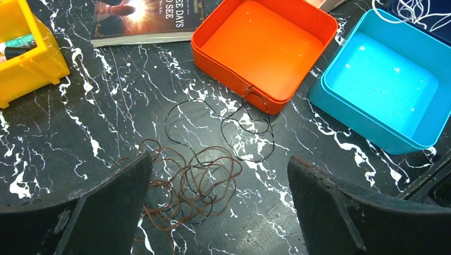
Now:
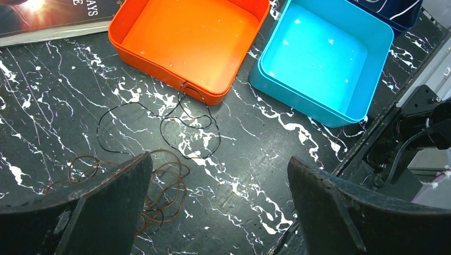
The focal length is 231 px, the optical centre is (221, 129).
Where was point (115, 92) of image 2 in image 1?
[185, 91]
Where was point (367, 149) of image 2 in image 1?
[434, 184]
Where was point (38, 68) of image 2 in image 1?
[128, 65]
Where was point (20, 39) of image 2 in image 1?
[121, 40]
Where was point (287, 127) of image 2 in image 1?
[343, 147]
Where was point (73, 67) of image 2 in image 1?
[155, 67]
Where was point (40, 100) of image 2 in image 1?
[125, 89]
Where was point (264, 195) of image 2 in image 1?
hidden
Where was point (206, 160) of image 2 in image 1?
[257, 164]
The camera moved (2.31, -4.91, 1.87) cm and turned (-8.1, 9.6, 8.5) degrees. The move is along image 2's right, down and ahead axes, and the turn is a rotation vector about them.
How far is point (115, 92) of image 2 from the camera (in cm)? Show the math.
Match in image 1: (185, 91)
Lens distortion: small
Corrected for the turn = (185, 91) rotated by (8.1, -9.6, -8.5) degrees = (134, 63)
Disparity in y = 63 - 92 = -29 px
Pixels from centre = 63 - 129 = -66 px
Depth = (focal length * move down - pixels from centre * move ahead) / disparity = (231 * (-4.91) - (-66) * 1.87) / (-29) = (-1134.21 - (-123.42)) / (-29) = -1010.79 / (-29) = 34.9 cm
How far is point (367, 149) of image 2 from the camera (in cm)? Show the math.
Match in image 1: (434, 184)
Lens distortion: small
Corrected for the turn = (434, 184) rotated by (8.1, -9.6, -8.5) degrees = (372, 121)
Disparity in y = 121 - 149 = -28 px
Pixels from centre = 121 - 129 = -8 px
Depth = (focal length * move down - pixels from centre * move ahead) / disparity = (231 * (-4.91) - (-8) * 1.87) / (-28) = (-1134.21 - (-14.96)) / (-28) = -1119.25 / (-28) = 40.0 cm
